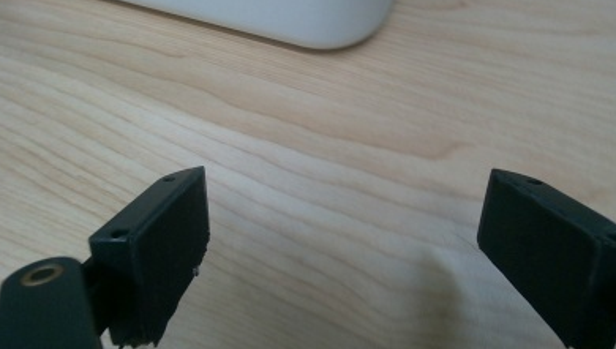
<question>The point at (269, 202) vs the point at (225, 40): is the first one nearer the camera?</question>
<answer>yes</answer>
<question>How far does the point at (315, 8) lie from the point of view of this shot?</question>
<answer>0.142 meters</answer>
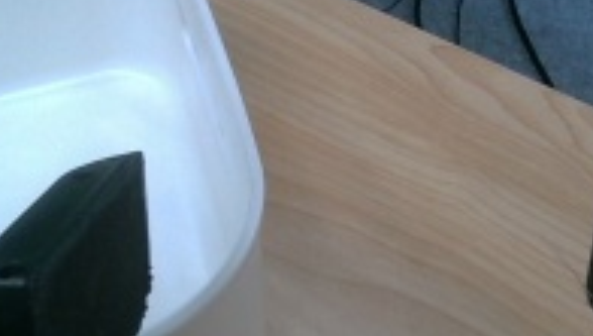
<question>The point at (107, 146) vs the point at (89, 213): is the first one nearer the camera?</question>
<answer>no</answer>
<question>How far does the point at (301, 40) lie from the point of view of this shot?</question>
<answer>0.317 meters</answer>
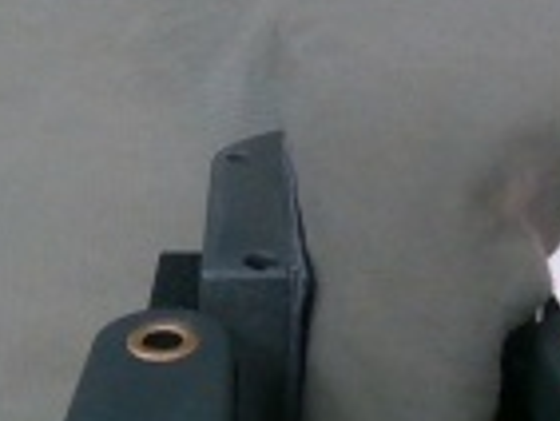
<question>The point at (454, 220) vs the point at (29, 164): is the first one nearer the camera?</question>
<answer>yes</answer>
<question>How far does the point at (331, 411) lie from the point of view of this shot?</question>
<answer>0.086 meters</answer>
